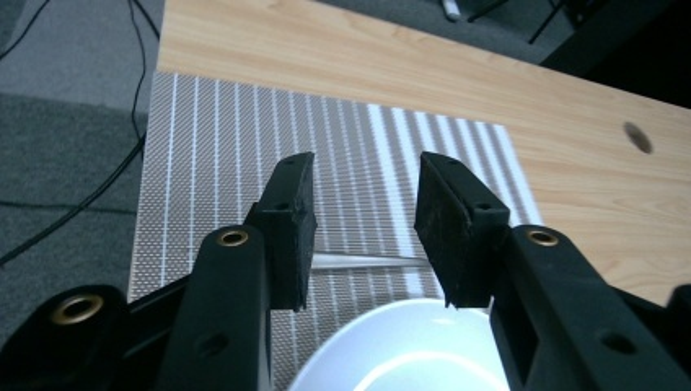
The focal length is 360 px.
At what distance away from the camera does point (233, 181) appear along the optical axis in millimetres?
217

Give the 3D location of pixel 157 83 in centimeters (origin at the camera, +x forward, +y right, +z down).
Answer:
(22.7, -12.2, -7.2)

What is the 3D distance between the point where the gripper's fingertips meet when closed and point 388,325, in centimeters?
12.0

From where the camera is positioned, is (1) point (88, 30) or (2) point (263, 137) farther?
(1) point (88, 30)

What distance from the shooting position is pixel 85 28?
40.04 inches

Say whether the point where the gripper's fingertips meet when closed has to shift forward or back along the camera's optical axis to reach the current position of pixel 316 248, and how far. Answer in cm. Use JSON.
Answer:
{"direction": "forward", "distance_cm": 10.9}

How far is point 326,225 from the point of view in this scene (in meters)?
0.23

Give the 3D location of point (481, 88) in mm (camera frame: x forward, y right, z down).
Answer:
(365, 140, -111)

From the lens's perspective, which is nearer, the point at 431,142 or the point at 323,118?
the point at 323,118

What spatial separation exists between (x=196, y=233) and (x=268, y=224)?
5.25 inches

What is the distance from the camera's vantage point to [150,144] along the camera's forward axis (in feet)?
0.68

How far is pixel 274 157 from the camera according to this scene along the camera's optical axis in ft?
0.77

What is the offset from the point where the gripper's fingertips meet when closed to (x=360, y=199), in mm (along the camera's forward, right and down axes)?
(138, 6, 7)

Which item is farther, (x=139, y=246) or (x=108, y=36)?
(x=108, y=36)

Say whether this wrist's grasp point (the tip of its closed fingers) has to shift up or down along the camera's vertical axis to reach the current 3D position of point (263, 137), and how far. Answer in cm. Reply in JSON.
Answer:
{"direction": "up", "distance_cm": 3.5}

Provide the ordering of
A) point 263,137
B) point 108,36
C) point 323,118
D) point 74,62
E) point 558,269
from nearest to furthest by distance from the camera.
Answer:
point 558,269, point 263,137, point 323,118, point 74,62, point 108,36

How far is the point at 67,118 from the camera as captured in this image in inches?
34.96

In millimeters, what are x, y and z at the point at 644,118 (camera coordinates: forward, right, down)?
(494, 420, -109)

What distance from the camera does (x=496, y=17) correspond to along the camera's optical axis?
1.96m

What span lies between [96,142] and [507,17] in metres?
2.12

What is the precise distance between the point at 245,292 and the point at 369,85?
10.56 inches

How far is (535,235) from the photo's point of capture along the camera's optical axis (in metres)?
0.07

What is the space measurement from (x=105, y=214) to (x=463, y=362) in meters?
0.88

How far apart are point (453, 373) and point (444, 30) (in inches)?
69.76

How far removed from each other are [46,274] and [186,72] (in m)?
0.76

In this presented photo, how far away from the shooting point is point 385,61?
0.32m

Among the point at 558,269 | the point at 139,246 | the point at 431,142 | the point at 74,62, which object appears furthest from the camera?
the point at 74,62
